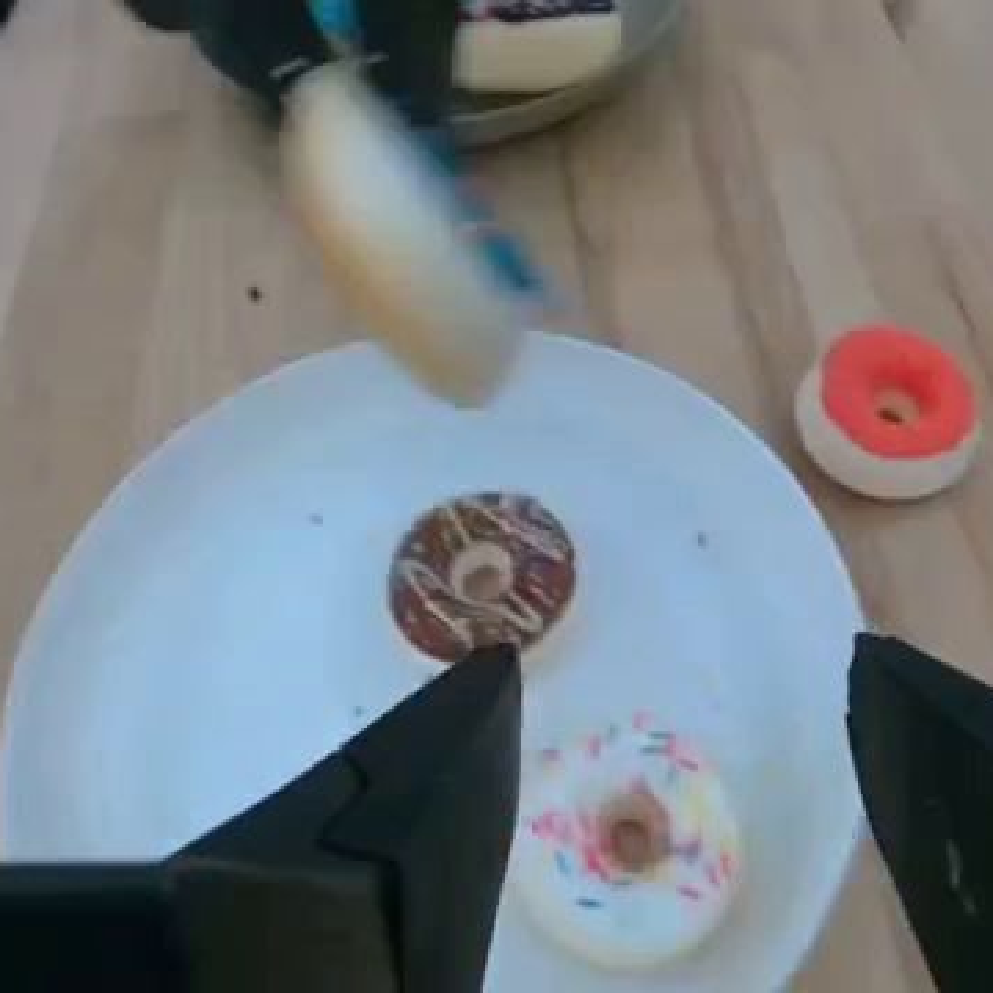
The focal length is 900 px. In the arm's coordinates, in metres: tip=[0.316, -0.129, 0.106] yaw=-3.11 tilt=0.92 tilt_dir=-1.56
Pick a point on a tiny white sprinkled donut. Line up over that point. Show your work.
Tiny white sprinkled donut: pixel (627, 839)
Where the gripper would land: (633, 834)
Gap right in the image ≈ -0.001 m
Gap up in the image ≈ -0.001 m
Image right, in the arm's axes = (cos(yaw), sin(yaw)) = (cos(-3.11), sin(-3.11)) = (-1.000, -0.032)
Image up, in the arm's axes = (-sin(yaw), cos(yaw)) = (0.032, -1.000)
Move = gap right * image right + gap up * image up = -0.001 * (-1.000, -0.032) + (-0.001) * (0.032, -1.000) = (0.001, 0.001) m
Target = tip + move = (0.316, -0.129) + (0.001, 0.001) = (0.317, -0.128) m
Length of the move = sqrt(0.001^2 + 0.001^2) = 0.001 m
Lined up already (within 0.02 m)? 0.001 < 0.02, so yes
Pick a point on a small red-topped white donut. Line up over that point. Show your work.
Small red-topped white donut: pixel (884, 398)
Where the gripper would land: (633, 834)
Gap right in the image ≈ 0.073 m
Gap up in the image ≈ 0.117 m
Image right, in the arm's axes = (cos(yaw), sin(yaw)) = (cos(-3.11), sin(-3.11)) = (-1.000, -0.032)
Image up, in the arm's axes = (-sin(yaw), cos(yaw)) = (0.032, -1.000)
Move = gap right * image right + gap up * image up = 0.073 * (-1.000, -0.032) + 0.117 * (0.032, -1.000) = (-0.069, -0.119) m
Target = tip + move = (0.316, -0.129) + (-0.069, -0.119) = (0.247, -0.248) m
Length of the move = sqrt((-0.069)^2 + (-0.119)^2) = 0.138 m
Lined up already (within 0.02 m)? 0.138 >= 0.02, so no
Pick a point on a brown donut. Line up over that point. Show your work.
Brown donut: pixel (486, 550)
Where the gripper would land: (633, 834)
Gap right in the image ≈ -0.034 m
Gap up in the image ≈ 0.067 m
Image right, in the arm's axes = (cos(yaw), sin(yaw)) = (cos(-3.11), sin(-3.11)) = (-1.000, -0.032)
Image up, in the arm's axes = (-sin(yaw), cos(yaw)) = (0.032, -1.000)
Move = gap right * image right + gap up * image up = -0.034 * (-1.000, -0.032) + 0.067 * (0.032, -1.000) = (0.036, -0.066) m
Target = tip + move = (0.316, -0.129) + (0.036, -0.066) = (0.352, -0.195) m
Length of the move = sqrt(0.036^2 + (-0.066)^2) = 0.075 m
Lined up already (within 0.02 m)? 0.075 >= 0.02, so no
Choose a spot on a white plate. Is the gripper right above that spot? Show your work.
White plate: pixel (216, 657)
Where the gripper would land: (633, 834)
Gap right in the image ≈ -0.103 m
Gap up in the image ≈ 0.046 m
Image right, in the arm's axes = (cos(yaw), sin(yaw)) = (cos(-3.11), sin(-3.11)) = (-1.000, -0.032)
Image up, in the arm's axes = (-sin(yaw), cos(yaw)) = (0.032, -1.000)
Move = gap right * image right + gap up * image up = -0.103 * (-1.000, -0.032) + 0.046 * (0.032, -1.000) = (0.104, -0.043) m
Target = tip + move = (0.316, -0.129) + (0.104, -0.043) = (0.420, -0.172) m
Length of the move = sqrt(0.104^2 + (-0.043)^2) = 0.113 m
Lined up (within 0.02 m)? 0.113 >= 0.02, so no
